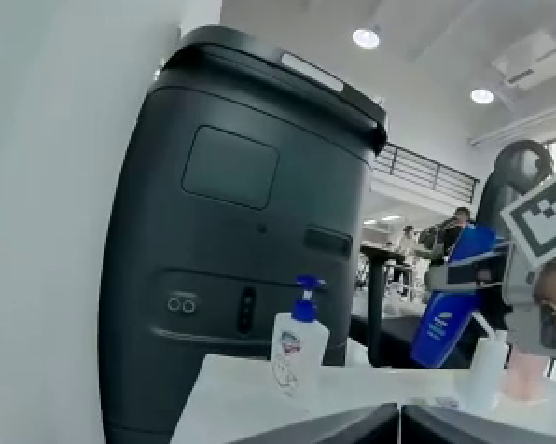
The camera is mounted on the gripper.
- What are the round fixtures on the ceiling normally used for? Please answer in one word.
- Lighting
- Distance, the spot at pixel x=474, y=355 to the blue bottle near x=446, y=323? Tell me briefly.
- About 20.0 cm, straight-line.
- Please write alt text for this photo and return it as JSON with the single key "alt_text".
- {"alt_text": "A robot gripper holds a blue bottle near a white table with a pump bottle on it, with a large dark machine behind and people in the background."}
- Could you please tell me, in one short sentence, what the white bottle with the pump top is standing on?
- The white pump bottle is standing on a white table.
